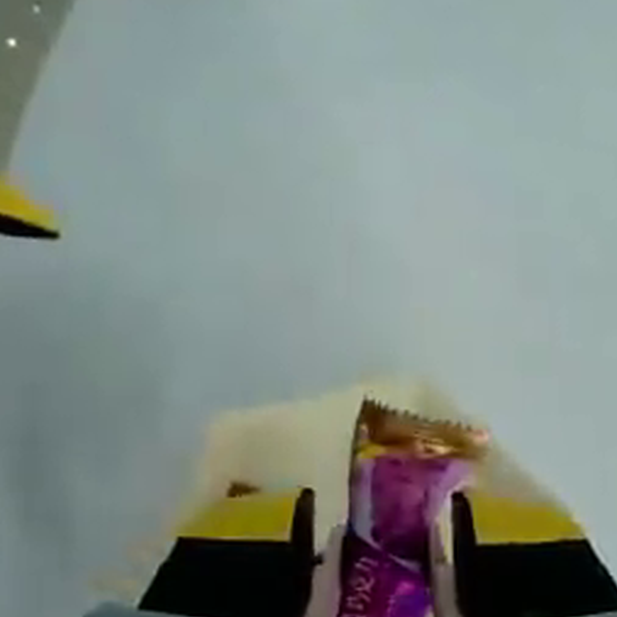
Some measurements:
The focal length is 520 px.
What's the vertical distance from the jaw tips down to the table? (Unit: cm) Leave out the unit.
15.9
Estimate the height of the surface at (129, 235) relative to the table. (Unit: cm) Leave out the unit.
0.0
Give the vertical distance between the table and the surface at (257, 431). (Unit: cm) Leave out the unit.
2.3
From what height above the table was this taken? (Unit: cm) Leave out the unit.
29.5
